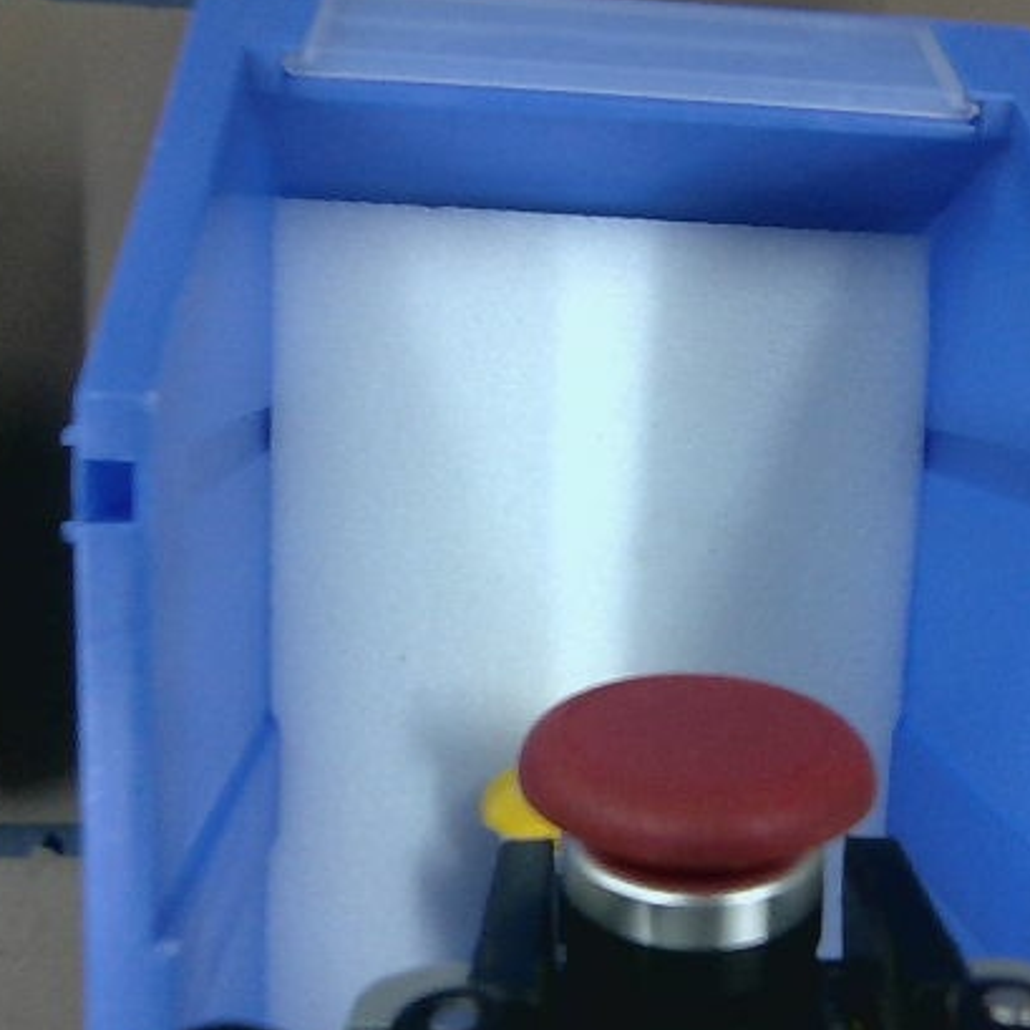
Prompt: the red-capped button broader than 2.6 centimetres
(A) No
(B) Yes
Response: B

Prompt: How far off is the red-capped button from whoever took this picture?
(A) 13.4 centimetres
(B) 3.0 centimetres
(C) 6.3 centimetres
Response: A

